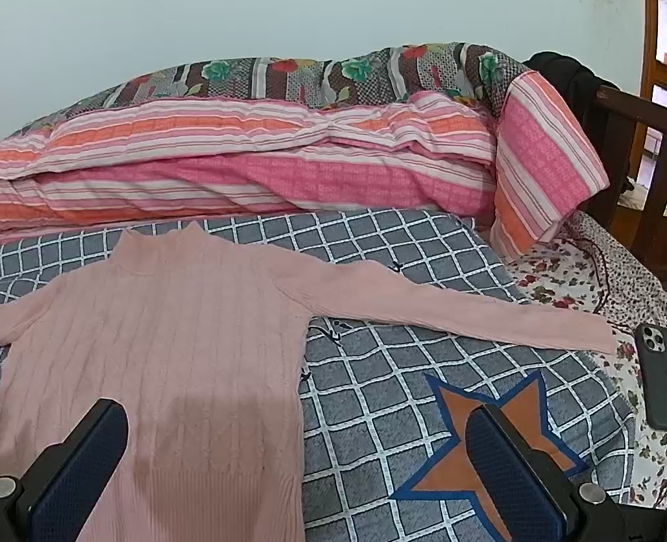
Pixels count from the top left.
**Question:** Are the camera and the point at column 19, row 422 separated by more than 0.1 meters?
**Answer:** yes

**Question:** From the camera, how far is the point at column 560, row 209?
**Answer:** about 0.498 meters

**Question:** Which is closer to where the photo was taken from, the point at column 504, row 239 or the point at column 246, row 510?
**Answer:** the point at column 246, row 510

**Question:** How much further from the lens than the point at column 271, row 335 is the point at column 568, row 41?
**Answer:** about 0.384 meters

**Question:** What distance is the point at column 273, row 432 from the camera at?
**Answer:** about 0.307 meters

